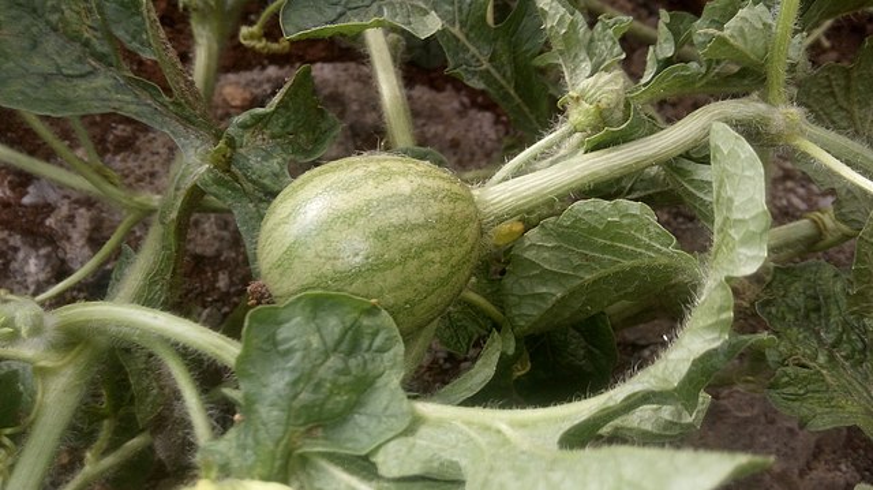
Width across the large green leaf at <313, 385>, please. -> 3.7 cm
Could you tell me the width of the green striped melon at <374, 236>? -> 4.7 cm
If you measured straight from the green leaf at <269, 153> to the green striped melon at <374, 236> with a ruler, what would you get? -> 6.4 cm
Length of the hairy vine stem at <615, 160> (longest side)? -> 7.2 cm
